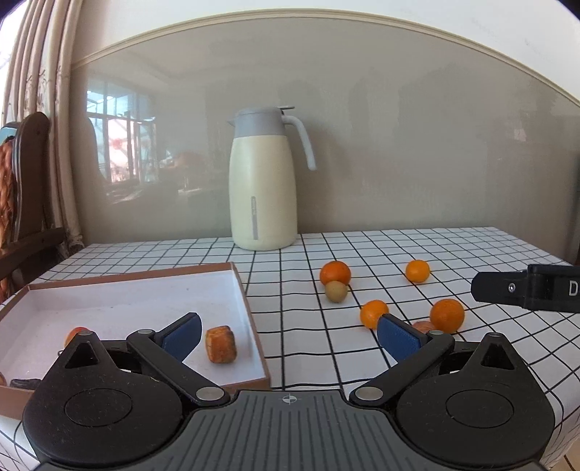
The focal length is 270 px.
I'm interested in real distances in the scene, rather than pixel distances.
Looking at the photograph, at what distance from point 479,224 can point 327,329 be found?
0.65m

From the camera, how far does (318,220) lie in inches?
24.94

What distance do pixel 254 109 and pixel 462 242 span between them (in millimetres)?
511

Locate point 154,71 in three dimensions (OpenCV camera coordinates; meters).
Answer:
(-0.336, -0.447, 0.505)

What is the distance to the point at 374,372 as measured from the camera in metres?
0.21

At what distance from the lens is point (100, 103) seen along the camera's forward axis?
516 millimetres

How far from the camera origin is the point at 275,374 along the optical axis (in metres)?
0.22

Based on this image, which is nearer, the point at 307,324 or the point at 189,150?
the point at 307,324

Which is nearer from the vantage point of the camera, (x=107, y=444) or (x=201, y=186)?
(x=107, y=444)

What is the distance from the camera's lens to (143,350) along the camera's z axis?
76mm

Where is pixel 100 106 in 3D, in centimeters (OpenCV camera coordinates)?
(-50.8, -38.8, 51.9)

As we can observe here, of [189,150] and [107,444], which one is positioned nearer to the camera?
[107,444]

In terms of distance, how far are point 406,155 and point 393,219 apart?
0.532 feet

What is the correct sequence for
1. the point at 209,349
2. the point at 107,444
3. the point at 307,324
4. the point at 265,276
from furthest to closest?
the point at 265,276, the point at 307,324, the point at 209,349, the point at 107,444

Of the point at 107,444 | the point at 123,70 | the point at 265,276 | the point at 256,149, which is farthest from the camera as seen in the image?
the point at 123,70

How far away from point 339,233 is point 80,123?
2.532 ft

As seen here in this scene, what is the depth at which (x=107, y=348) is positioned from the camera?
7.7cm

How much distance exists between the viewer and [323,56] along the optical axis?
513mm

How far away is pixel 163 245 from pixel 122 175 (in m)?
0.23

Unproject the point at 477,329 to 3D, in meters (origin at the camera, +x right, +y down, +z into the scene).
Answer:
(0.210, 0.089, 0.242)

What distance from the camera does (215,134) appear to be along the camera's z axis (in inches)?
22.34

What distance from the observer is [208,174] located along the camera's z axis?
0.59m

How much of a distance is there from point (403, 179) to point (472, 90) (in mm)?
364
